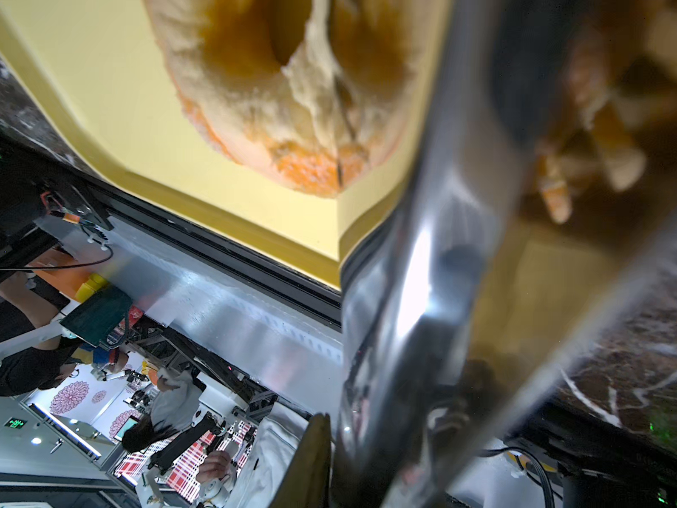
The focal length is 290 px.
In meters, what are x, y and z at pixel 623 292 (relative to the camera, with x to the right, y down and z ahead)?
(0.106, 0.013, 0.100)

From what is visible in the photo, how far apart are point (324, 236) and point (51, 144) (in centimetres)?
29.9

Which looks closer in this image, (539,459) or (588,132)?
(588,132)

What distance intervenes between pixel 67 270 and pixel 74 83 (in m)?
0.728

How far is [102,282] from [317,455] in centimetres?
82.5

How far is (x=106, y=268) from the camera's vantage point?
0.577 meters

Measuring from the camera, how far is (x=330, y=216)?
0.139 m

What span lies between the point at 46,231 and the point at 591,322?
854 mm

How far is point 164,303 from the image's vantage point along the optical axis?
54.4cm

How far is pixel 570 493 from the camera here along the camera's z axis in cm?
18.0

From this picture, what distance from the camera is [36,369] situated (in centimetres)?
104.4

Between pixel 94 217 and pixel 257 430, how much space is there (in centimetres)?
74.3

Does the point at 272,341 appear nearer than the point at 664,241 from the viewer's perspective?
No

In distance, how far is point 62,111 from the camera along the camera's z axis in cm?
18.4

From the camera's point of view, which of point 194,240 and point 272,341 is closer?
point 194,240

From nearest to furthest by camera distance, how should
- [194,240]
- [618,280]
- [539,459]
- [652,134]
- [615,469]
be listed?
[652,134], [618,280], [615,469], [539,459], [194,240]

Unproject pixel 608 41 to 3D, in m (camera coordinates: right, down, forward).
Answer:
(0.060, -0.044, 0.061)

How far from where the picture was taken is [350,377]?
0.081 metres

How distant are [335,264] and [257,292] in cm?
14.7

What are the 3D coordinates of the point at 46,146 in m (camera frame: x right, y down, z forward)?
(-0.273, -0.094, 0.287)

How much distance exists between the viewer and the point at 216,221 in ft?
0.605

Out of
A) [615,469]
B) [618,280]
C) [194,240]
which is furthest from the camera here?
[194,240]

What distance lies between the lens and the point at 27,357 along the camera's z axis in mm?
997
